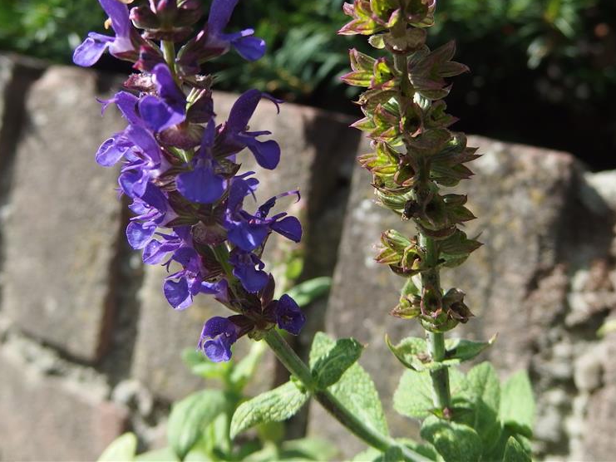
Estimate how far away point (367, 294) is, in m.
0.385
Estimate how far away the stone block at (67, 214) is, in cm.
45.6
